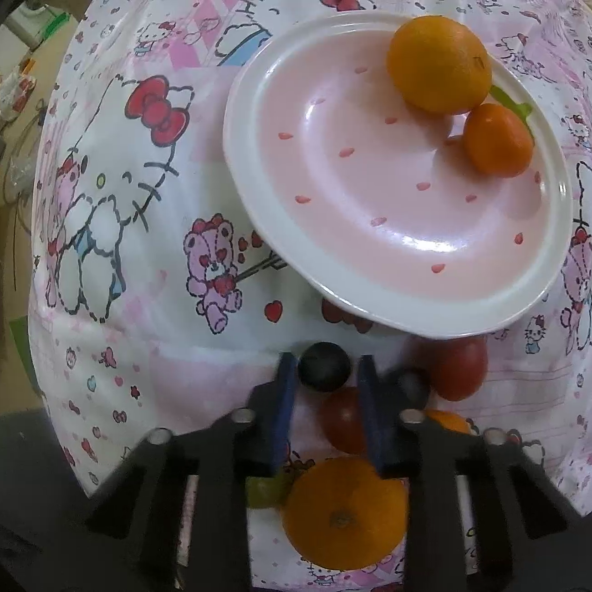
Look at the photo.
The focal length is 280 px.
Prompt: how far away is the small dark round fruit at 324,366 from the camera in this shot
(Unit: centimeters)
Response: 11.7 cm, roughly.

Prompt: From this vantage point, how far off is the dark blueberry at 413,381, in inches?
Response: About 4.9 in.

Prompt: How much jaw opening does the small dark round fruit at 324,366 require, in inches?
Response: I'd put it at 0.9 in.

